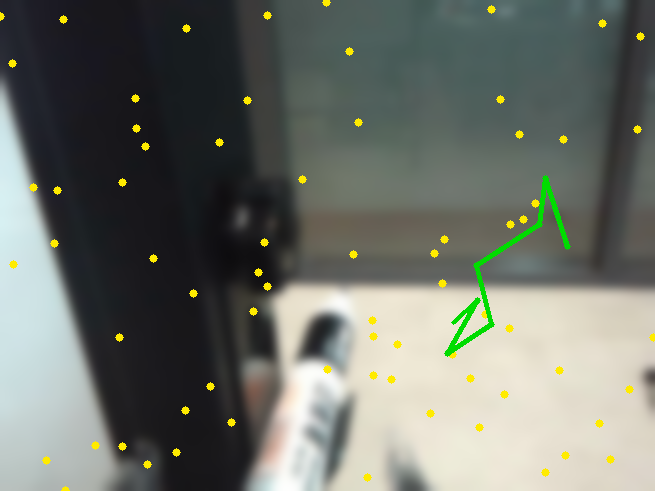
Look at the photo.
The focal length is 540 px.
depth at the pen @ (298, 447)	0.4 feet
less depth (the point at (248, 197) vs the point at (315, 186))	the point at (248, 197)
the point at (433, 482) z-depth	3.7 feet
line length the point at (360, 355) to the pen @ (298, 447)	4.8 feet
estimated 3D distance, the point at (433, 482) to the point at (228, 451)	3.8 feet
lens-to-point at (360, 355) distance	5.1 feet
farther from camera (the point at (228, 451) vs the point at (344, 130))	the point at (344, 130)
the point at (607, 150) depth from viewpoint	5.4 feet
